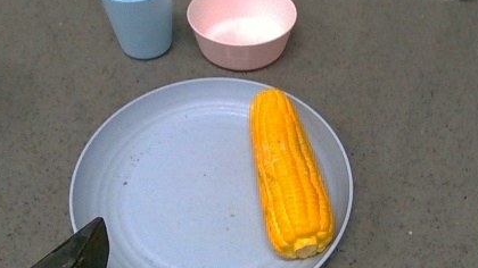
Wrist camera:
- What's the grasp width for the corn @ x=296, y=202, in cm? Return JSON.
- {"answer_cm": 4.8}
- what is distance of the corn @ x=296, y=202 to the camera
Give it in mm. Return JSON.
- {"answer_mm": 324}
